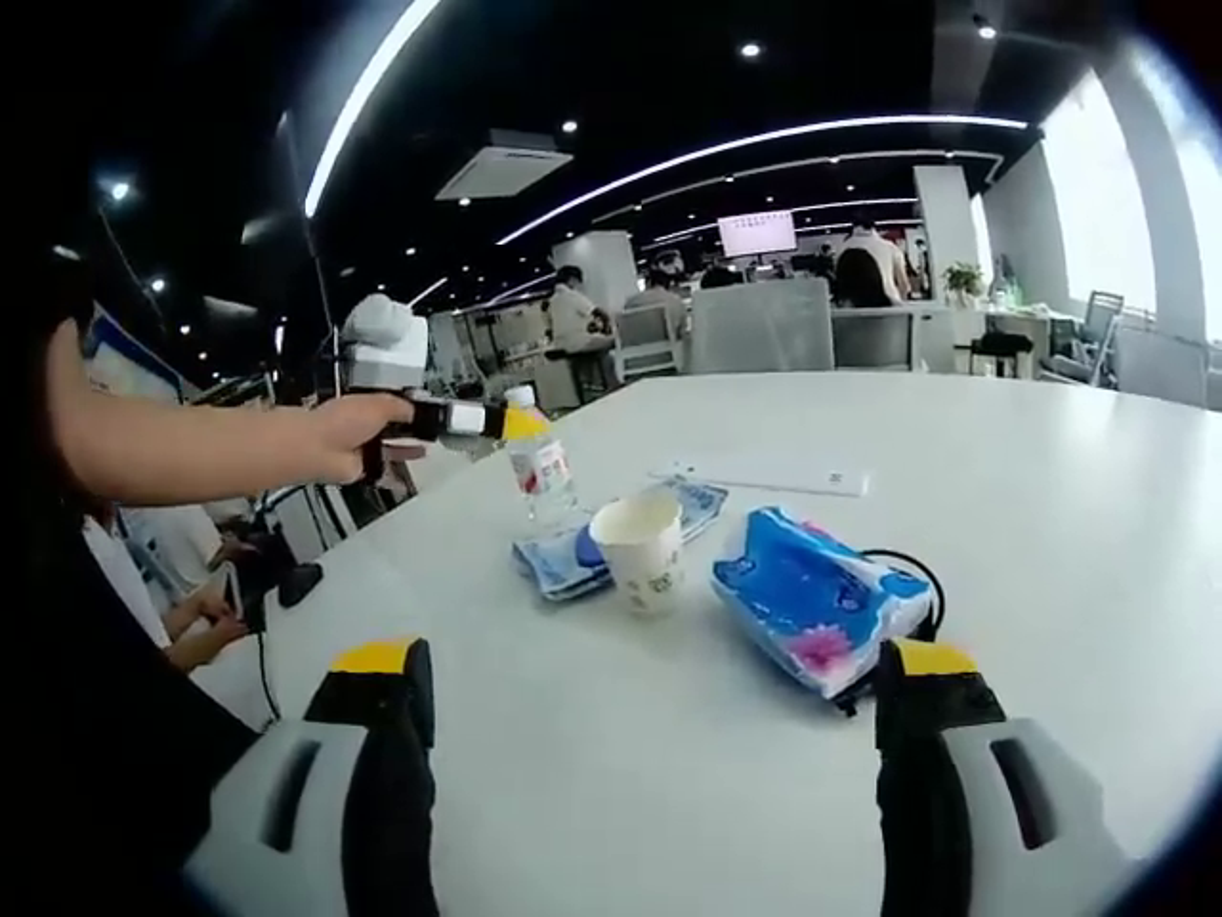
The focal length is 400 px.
**For an arm entering from the left edge of the camera's view, which of the blue tissue pack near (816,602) or the thin white strip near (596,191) is first in line?**
The thin white strip.

**If a background remover erased everything farther away than the nearer of the thin white strip and the paper cup, would the thin white strip be erased?**
Yes.

**After a vertical flip of this frame, where would the blue tissue pack appear: right or left?**
Right.

